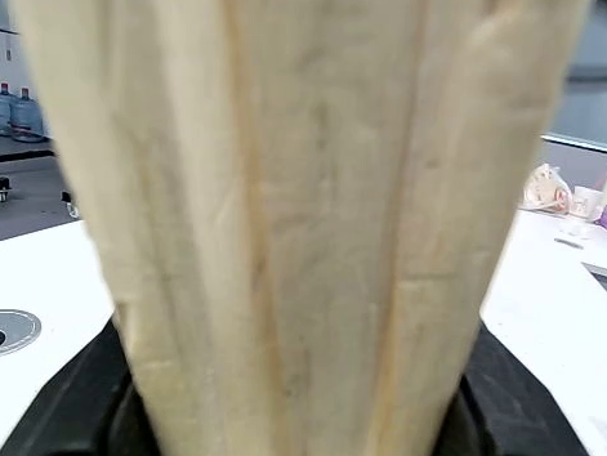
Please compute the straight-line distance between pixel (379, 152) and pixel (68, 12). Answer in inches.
1.5 in
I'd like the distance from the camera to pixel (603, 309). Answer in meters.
0.570 m
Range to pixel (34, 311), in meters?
0.314 m
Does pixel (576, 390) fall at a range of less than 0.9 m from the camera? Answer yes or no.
Yes
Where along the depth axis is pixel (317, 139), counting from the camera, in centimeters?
4.6 cm
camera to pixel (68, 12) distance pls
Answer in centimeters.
4.4 cm
